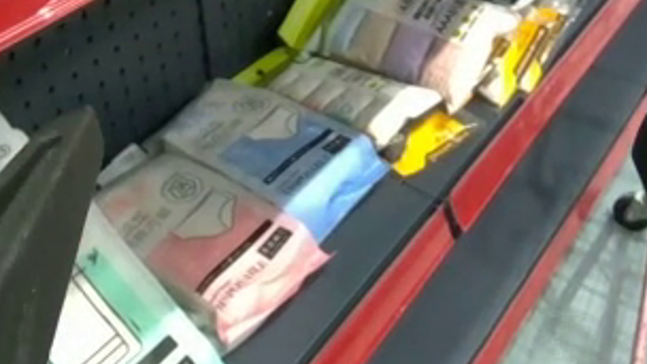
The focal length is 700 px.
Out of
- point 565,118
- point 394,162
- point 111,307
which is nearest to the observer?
point 111,307

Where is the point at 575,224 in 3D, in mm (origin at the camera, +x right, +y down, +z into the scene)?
(414, 70, 1152)

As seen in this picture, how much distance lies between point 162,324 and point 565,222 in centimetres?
81.4

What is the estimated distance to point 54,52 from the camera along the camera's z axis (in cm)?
60.8

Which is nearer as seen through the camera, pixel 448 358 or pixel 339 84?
pixel 339 84

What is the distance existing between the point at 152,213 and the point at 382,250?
201 millimetres

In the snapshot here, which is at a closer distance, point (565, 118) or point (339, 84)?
point (339, 84)

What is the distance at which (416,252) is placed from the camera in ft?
2.067

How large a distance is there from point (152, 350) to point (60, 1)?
1.123 feet

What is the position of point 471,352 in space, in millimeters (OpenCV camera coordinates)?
(205, 237, 979)

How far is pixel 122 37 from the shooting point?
66.1 centimetres

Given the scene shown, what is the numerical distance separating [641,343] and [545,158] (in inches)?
14.58

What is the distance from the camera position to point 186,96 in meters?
0.759

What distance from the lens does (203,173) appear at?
621 millimetres

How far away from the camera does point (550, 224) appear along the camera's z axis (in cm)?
113.6

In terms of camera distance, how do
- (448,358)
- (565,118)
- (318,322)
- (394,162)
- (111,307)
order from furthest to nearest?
(565,118) → (448,358) → (394,162) → (318,322) → (111,307)

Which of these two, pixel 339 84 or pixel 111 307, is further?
pixel 339 84

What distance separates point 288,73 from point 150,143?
0.551 ft

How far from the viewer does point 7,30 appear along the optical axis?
16.9 cm

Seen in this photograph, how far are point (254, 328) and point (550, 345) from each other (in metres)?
0.721

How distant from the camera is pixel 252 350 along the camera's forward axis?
53.7 cm

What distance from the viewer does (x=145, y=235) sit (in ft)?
1.879

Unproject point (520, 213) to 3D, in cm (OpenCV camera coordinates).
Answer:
(32.2, 5.2, 115.1)
